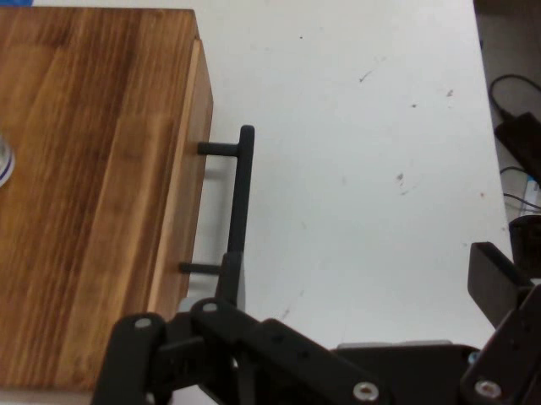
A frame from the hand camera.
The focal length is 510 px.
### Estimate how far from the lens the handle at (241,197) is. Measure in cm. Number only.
47.7

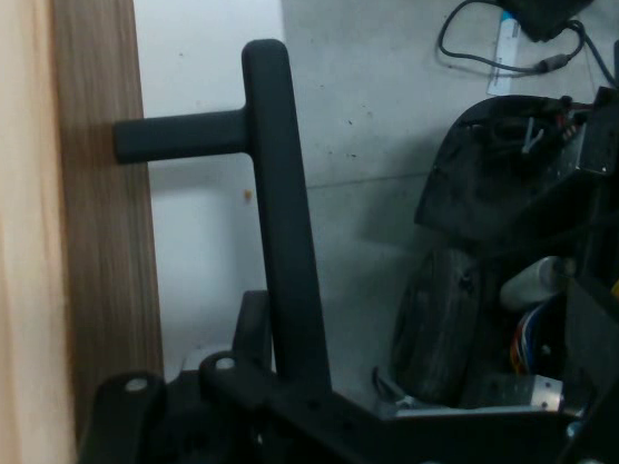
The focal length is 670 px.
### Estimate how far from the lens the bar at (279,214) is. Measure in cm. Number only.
18.2

